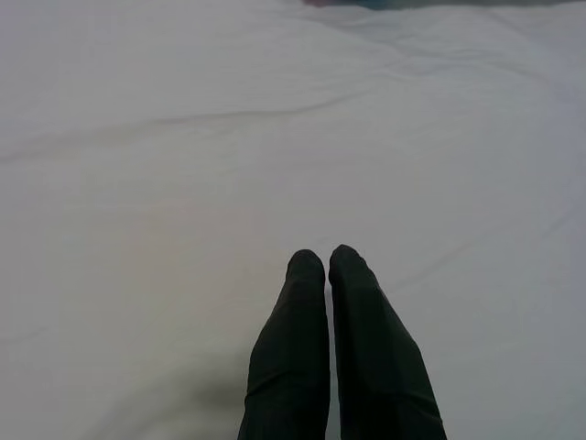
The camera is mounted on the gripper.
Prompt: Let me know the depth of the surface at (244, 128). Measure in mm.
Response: 203 mm.

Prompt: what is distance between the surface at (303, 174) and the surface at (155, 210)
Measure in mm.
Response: 74 mm.

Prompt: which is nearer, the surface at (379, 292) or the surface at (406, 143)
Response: The surface at (379, 292).

